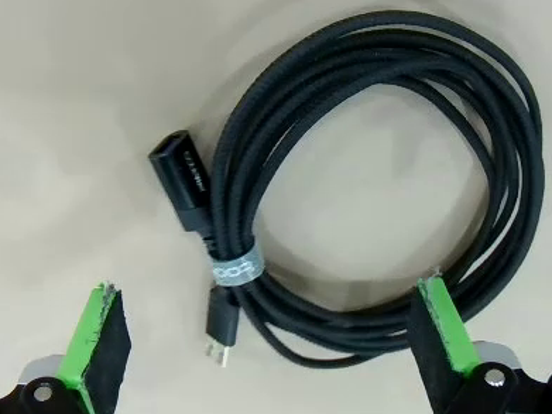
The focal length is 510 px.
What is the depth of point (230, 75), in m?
0.16
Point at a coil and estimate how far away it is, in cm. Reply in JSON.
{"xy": [520, 143], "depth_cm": 17.5}
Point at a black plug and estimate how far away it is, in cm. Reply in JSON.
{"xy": [182, 178], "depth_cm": 16.0}
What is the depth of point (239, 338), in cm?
21.1
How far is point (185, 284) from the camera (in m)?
0.19
